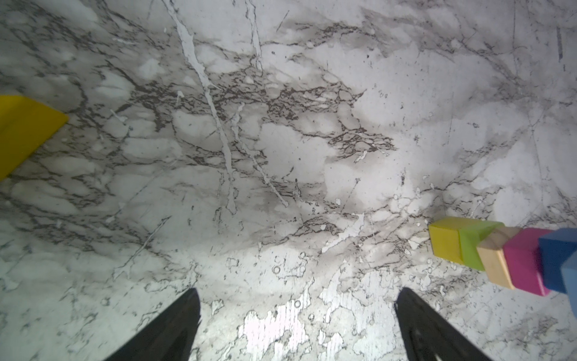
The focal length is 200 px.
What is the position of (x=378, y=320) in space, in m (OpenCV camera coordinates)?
(0.072, 0.111, 0.177)

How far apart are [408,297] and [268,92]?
0.491 feet

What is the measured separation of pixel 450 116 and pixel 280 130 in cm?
18.3

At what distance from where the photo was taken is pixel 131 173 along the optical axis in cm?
12.9

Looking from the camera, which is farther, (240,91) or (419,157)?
(419,157)

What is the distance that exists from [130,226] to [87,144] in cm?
5.3

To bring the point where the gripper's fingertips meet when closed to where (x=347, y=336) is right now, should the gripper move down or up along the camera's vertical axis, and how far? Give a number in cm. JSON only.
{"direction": "down", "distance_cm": 6.7}

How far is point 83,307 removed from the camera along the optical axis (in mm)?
120

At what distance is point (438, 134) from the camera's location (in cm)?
20.5

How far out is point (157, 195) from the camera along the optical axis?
133 mm

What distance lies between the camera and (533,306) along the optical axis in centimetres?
24.0

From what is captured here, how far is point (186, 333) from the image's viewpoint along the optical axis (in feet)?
0.273

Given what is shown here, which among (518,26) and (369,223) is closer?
(369,223)

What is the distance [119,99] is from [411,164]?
0.773 feet

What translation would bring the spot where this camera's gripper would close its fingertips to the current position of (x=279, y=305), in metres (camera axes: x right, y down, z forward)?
(-0.013, 0.034, 0.059)

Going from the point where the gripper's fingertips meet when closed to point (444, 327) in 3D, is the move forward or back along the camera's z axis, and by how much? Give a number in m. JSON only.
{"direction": "back", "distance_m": 0.024}

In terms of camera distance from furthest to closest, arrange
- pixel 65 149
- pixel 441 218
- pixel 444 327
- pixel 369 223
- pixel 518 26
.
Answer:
pixel 518 26 → pixel 441 218 → pixel 369 223 → pixel 65 149 → pixel 444 327

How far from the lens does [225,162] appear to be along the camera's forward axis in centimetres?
14.6

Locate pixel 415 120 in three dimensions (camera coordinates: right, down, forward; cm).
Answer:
(11.6, -6.0, 19.7)

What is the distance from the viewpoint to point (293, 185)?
0.524 ft

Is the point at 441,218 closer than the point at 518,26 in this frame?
Yes

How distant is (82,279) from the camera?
0.120 m

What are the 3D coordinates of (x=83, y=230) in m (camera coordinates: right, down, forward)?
(-0.128, 0.025, 0.121)

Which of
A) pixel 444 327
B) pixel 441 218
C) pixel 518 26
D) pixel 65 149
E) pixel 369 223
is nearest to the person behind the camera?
pixel 444 327

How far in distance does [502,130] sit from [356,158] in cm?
19.9

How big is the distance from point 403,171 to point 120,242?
8.89 inches

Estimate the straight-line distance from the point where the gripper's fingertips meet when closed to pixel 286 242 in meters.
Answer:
0.063
